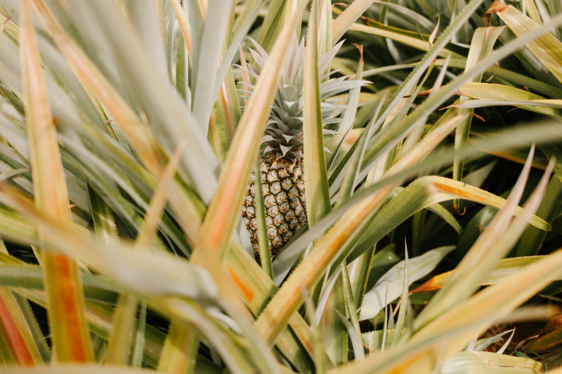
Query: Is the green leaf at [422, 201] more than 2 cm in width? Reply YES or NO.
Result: YES
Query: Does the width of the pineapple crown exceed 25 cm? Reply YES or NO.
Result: NO
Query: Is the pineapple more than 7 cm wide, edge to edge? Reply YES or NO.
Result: YES
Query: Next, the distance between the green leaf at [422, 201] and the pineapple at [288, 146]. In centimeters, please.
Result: 22.8 cm
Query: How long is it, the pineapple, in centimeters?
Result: 37.1 cm
